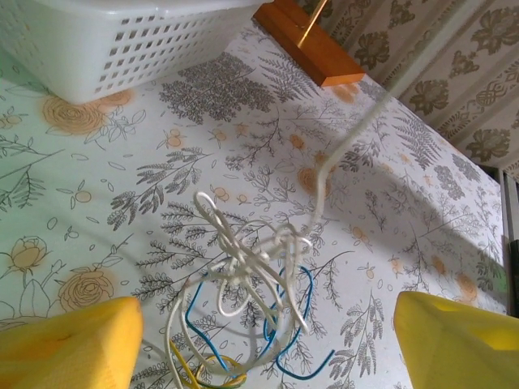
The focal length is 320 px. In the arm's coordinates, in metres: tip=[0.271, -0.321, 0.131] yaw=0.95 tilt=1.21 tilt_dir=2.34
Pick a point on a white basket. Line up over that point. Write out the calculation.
White basket: pixel (91, 49)
Spot straight below the gripper: (180, 382)
Error right in the image ~ -0.099 m
Error up in the image ~ 0.155 m
Image right, in the arm's axes = (cos(yaw), sin(yaw)) = (cos(0.95), sin(0.95)) = (0.582, 0.813)
Image up, in the arm's axes = (-sin(yaw), cos(yaw)) = (-0.813, 0.582)
Move = error right * image right + error up * image up = -0.099 * (0.582, 0.813) + 0.155 * (-0.813, 0.582) = (-0.184, 0.010) m
Goal = tip + move = (0.271, -0.321) + (-0.184, 0.010) = (0.087, -0.311) m
Length of the move = sqrt((-0.184)**2 + 0.010**2) = 0.184 m
Lined up already (within 0.02 m)? 0.184 >= 0.02, so no
